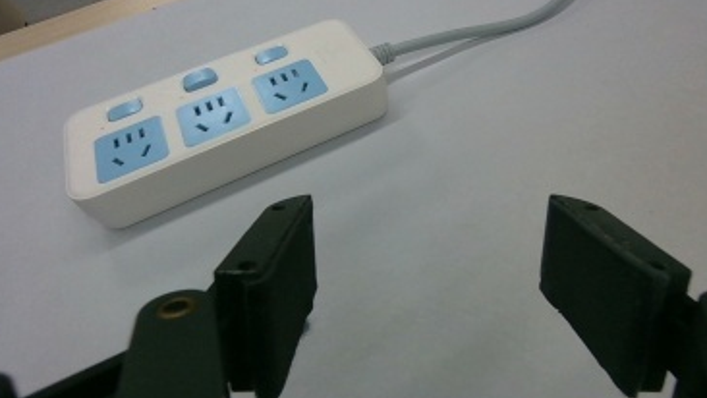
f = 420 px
the white power strip actual length - 16.4 cm.
